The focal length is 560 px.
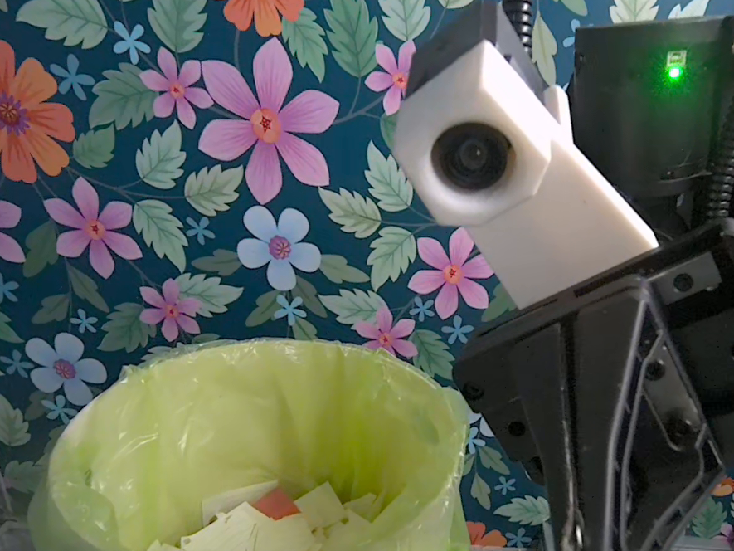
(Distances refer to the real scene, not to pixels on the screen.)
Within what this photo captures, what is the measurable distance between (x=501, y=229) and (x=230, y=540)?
41.9 cm

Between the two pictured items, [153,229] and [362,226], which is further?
[153,229]

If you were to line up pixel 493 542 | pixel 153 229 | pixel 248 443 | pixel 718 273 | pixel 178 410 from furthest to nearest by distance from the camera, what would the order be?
pixel 493 542, pixel 153 229, pixel 248 443, pixel 178 410, pixel 718 273

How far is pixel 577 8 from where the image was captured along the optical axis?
52.0cm

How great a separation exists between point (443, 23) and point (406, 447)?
368 millimetres

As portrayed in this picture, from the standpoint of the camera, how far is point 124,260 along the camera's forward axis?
0.685m

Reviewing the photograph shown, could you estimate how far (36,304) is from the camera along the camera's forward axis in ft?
2.361

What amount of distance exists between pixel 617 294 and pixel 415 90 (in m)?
0.076

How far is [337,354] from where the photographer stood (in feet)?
1.690

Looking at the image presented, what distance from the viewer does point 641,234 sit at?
0.160 metres

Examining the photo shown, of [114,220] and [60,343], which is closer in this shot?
[114,220]

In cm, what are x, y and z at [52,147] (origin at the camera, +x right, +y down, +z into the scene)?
(-29.7, -11.1, 66.0)

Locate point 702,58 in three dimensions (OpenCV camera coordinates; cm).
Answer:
(12.7, -7.8, 20.1)

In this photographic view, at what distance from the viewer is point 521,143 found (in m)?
0.141

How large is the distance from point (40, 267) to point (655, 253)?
693mm

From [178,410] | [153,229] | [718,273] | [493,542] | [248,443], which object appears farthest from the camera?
[493,542]

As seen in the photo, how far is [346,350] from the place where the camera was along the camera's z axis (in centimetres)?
51.1

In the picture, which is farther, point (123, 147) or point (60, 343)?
point (60, 343)

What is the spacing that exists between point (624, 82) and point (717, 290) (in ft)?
0.305

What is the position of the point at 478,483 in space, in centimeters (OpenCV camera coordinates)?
(14.8, 26.1, 70.5)

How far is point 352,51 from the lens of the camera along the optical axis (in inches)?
22.73

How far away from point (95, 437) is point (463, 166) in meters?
0.364

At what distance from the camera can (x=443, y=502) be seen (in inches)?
13.04
